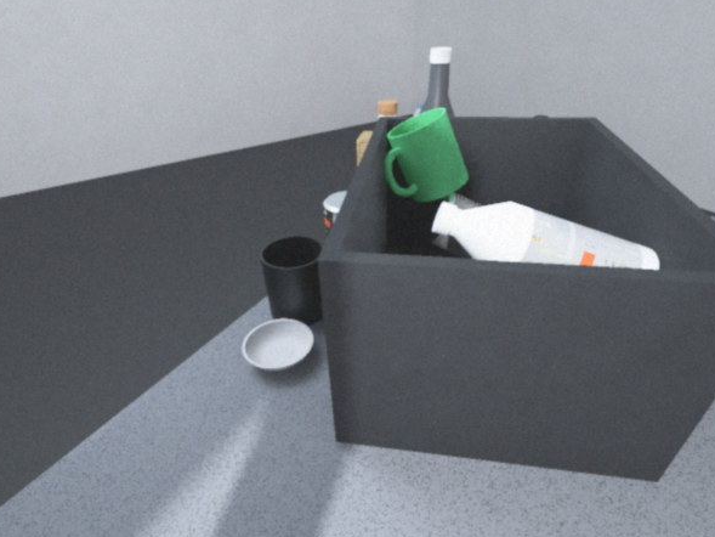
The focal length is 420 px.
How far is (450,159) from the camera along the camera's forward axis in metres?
0.550

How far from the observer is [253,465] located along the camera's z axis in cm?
40.7

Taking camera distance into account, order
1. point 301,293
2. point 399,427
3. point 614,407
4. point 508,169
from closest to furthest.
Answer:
point 614,407 < point 399,427 < point 301,293 < point 508,169

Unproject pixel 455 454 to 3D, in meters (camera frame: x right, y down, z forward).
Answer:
(0.096, 0.181, 0.408)

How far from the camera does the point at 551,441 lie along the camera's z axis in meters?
0.375

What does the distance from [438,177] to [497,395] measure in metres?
0.302

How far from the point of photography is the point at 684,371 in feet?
1.015

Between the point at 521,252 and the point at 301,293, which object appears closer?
the point at 521,252

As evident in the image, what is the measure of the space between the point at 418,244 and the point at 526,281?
44.3cm

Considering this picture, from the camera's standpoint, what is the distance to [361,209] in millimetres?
412

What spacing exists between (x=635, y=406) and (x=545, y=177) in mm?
388

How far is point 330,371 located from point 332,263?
0.374 feet

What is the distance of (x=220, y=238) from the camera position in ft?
7.832

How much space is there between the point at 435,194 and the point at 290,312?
0.249 m

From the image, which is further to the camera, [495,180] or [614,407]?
[495,180]

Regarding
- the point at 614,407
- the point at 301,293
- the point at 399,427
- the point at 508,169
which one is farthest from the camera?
the point at 508,169

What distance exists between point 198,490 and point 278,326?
0.216 metres

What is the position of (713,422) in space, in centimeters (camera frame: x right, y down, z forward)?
(36.6, 15.8, 43.4)

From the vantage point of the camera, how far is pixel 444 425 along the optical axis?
386 mm

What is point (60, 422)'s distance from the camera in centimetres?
137.9

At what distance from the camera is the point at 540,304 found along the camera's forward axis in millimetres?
296

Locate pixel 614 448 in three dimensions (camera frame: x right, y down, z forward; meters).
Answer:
(0.225, 0.158, 0.367)
